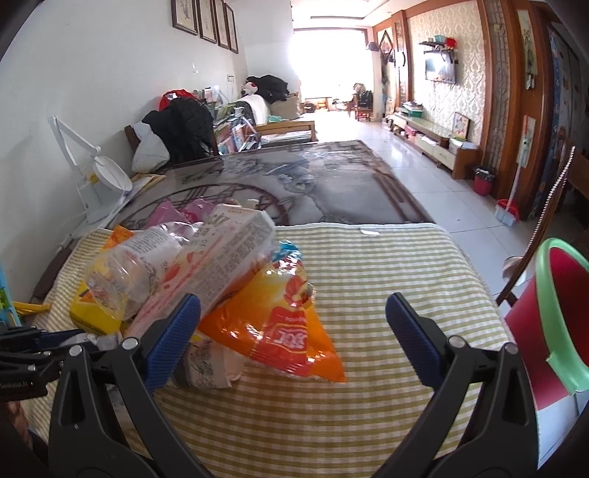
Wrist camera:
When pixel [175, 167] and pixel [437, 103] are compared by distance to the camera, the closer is pixel [175, 167].
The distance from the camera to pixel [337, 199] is 39.2 cm.
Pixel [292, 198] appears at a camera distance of 41.5 cm.
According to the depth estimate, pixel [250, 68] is 299.7 cm from the camera.
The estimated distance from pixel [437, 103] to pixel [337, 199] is 356.4 cm.
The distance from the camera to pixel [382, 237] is 29.9 cm.
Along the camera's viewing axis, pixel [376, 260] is 26.6 cm out.
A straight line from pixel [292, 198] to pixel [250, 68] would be 376.1 cm long.
